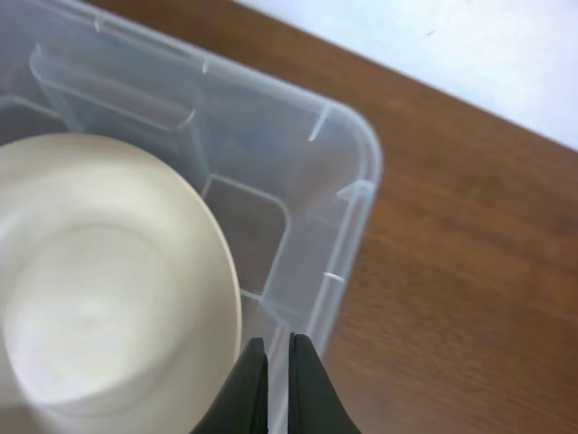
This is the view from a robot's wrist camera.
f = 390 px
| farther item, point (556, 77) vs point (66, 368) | Point (556, 77). |
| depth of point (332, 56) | 338 mm. |
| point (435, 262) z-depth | 316 mm. |
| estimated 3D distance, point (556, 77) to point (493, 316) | 185 mm. |
